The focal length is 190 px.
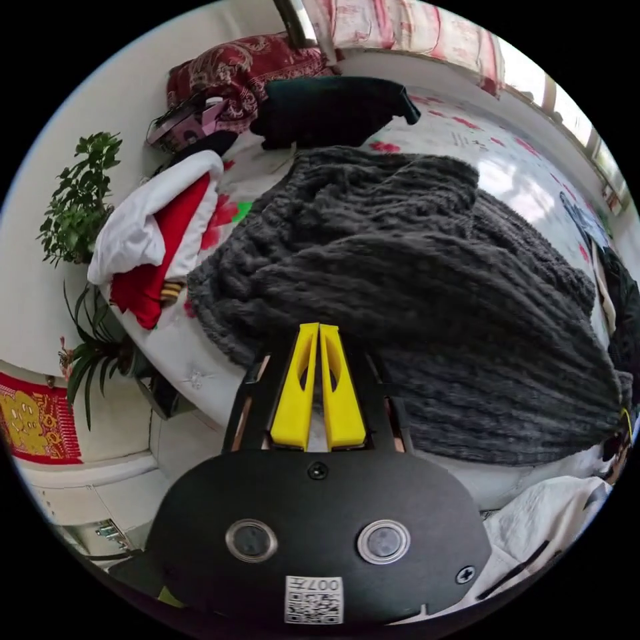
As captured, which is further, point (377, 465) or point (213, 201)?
point (213, 201)

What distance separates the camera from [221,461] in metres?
0.04

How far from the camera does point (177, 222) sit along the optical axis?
315 mm

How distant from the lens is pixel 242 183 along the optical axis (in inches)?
17.55

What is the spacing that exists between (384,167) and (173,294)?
0.55m

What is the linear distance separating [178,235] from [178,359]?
11.10 inches

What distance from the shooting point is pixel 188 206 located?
0.33m

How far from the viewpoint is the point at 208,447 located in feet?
4.02

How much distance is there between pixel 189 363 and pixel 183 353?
0.03m

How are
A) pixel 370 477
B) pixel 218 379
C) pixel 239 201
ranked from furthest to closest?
pixel 239 201
pixel 218 379
pixel 370 477

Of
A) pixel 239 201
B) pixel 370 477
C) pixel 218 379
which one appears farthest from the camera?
pixel 239 201

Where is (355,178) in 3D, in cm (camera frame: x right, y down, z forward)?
(6.3, -29.0, 30.3)

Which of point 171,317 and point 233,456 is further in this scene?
point 171,317

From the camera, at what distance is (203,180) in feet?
1.10

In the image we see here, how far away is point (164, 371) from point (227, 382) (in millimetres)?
207

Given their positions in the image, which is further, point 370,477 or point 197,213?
point 197,213

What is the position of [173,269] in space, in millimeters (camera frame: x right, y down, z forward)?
(-342, -126, 334)

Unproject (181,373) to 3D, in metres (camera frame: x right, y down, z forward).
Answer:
(-0.297, 0.101, 0.316)

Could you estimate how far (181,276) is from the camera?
13.66 inches

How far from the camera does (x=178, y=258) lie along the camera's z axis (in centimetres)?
33.9

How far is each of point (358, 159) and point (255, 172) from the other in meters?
0.35

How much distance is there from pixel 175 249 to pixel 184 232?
5.2 cm

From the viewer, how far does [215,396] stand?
28.9 cm
